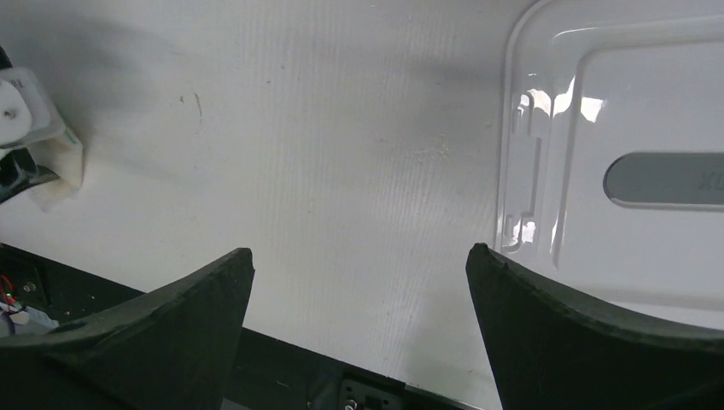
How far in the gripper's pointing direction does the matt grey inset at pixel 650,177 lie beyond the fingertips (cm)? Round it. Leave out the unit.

7

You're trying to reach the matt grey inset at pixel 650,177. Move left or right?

right

